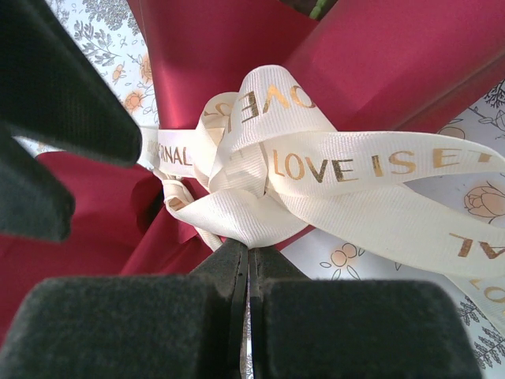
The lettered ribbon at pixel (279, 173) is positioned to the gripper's right.
